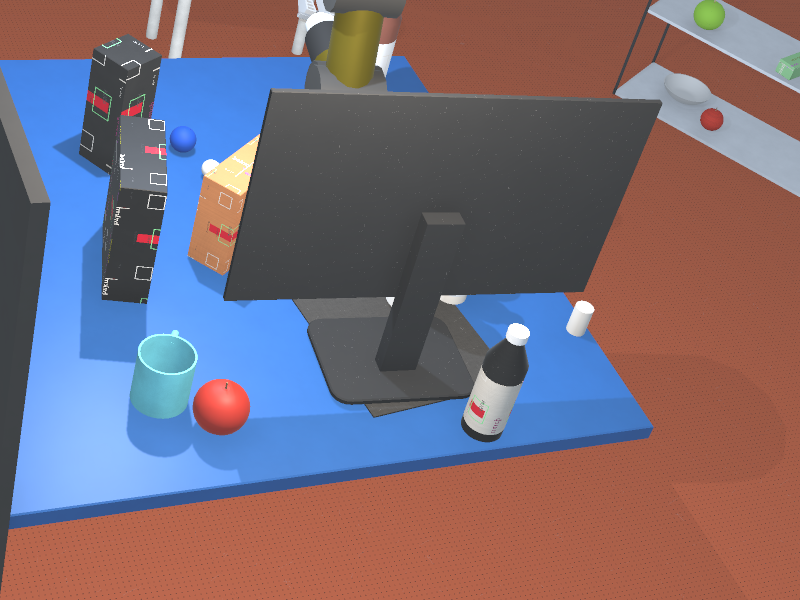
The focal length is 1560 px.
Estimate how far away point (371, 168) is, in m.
1.987
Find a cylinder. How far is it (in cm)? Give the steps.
Location: (580, 318)
Edges: (573, 334), (587, 302)
Apparent size = sqrt((587 - 573)^2 + (334 - 302)^2) = 35 px
Physical size ≈ 5.4 cm
Depth = focal length * physical size / apparent size = 1560 * 5.4 / 35 = 240.7 cm
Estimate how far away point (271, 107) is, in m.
1.872
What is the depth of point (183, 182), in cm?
245.8
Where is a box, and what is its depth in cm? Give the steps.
Location: (134, 209)
Edges: (120, 300), (149, 118)
Apparent size = sqrt((149 - 120)^2 + (300 - 118)^2) = 184 px
Physical size ≈ 26.0 cm
Depth = focal length * physical size / apparent size = 1560 * 26.0 / 184 = 220.4 cm
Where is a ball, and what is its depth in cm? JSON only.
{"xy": [183, 139], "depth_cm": 248.7}
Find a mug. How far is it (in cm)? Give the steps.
Location: (163, 375)
Edges: (155, 417), (171, 333)
Apparent size = sqrt((171 - 155)^2 + (417 - 333)^2) = 86 px
Physical size ≈ 11.2 cm
Depth = focal length * physical size / apparent size = 1560 * 11.2 / 86 = 203.2 cm
